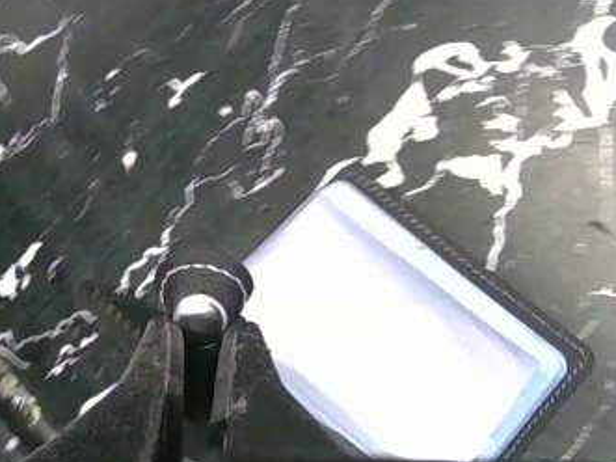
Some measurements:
**Question:** Depth estimate for the spot at (298, 164), please.
**Answer:** The camera is 30.7 centimetres from the spot at (298, 164).

**Question:** Give me the range from the camera to the spot at (58, 56).
**Answer:** I'd say 33.0 centimetres.

**Question:** How far apart, point to point, are the spot at (287, 170) and the spot at (58, 56)?
**Answer:** ~11.0 centimetres

**Question:** Depth difference? the spot at (287, 170) vs. the spot at (201, 280).
**Answer:** Looks like 16.6 centimetres.

**Question:** Tell me how far into the scene the spot at (26, 278) sits, measured from the camera.
**Answer:** I'd estimate 33.2 centimetres.

**Question:** Estimate the camera's range to the spot at (427, 364).
**Answer:** The spot at (427, 364) sits about 29.5 centimetres away.

**Question:** Estimate the camera's range to the spot at (142, 148).
**Answer:** About 32.1 centimetres from the camera.

